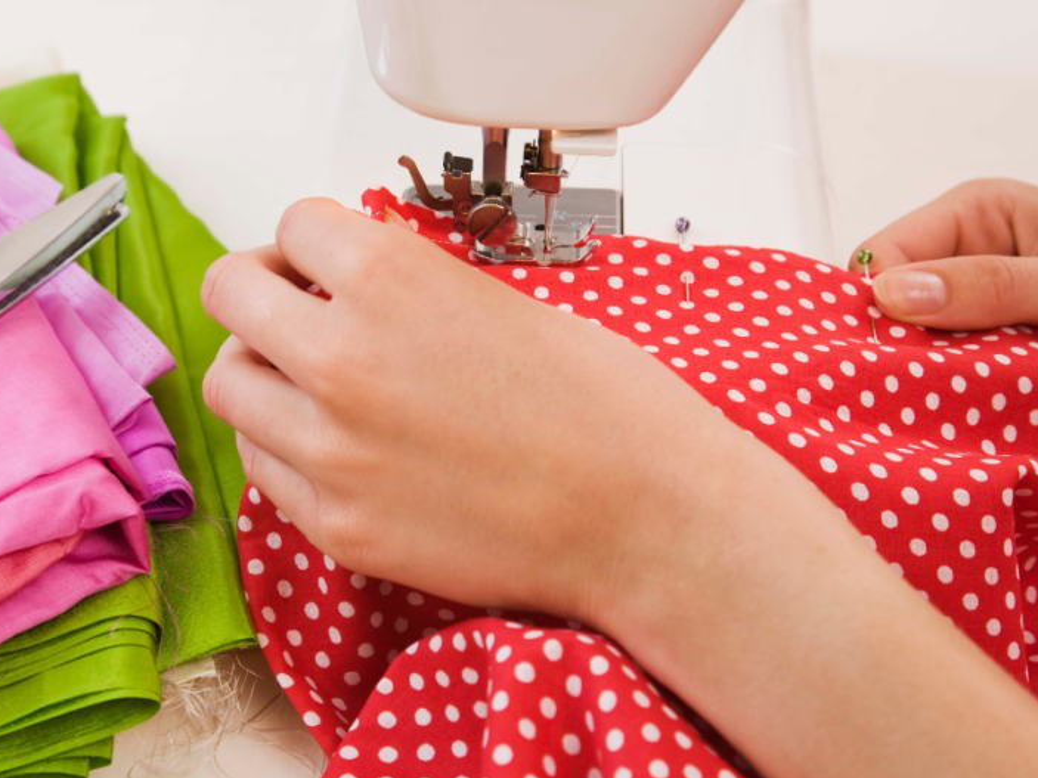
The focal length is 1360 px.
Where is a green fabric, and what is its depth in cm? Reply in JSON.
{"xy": [177, 319], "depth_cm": 53.8}
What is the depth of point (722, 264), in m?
0.44
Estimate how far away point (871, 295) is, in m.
0.44
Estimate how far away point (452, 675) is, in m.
0.36
